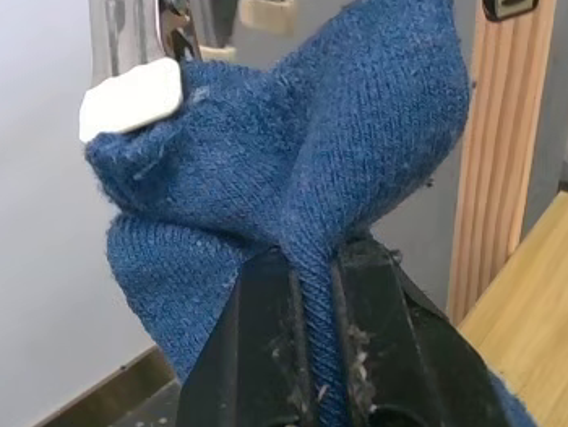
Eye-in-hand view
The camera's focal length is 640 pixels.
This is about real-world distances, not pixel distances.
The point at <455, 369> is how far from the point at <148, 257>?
~5.9 cm
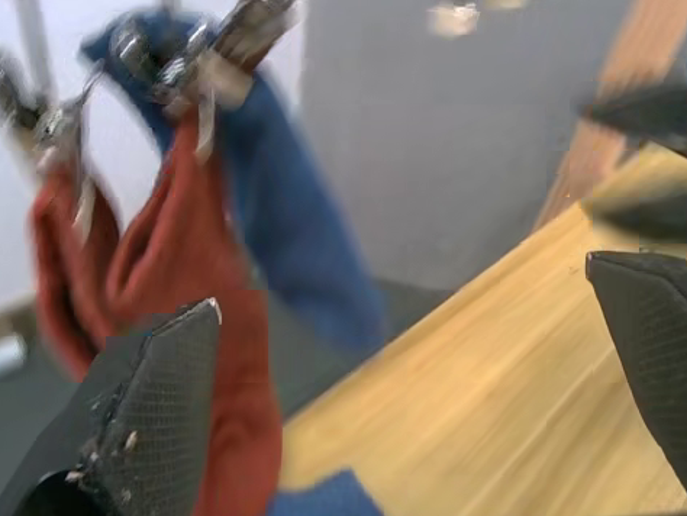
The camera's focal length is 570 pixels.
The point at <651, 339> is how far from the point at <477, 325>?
~29.9 cm
